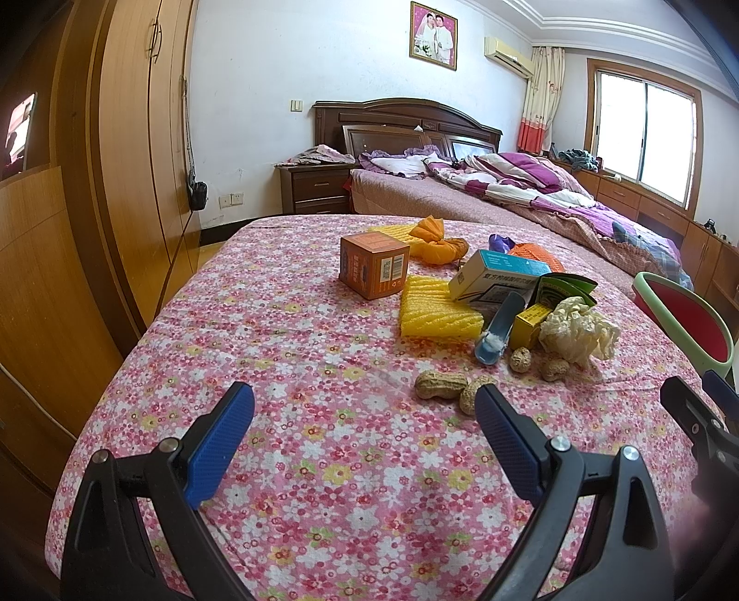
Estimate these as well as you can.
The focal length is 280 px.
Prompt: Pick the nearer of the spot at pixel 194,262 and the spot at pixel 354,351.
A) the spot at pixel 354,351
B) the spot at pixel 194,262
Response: A

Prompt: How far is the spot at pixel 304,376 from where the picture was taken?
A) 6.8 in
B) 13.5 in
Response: A

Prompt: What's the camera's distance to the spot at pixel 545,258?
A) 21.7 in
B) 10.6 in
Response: B

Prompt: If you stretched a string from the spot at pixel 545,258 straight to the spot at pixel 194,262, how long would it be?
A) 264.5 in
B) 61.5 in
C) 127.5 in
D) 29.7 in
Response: B

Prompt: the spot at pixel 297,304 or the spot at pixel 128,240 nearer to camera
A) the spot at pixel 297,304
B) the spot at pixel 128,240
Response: A

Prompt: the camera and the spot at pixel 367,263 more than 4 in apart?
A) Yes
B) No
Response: A

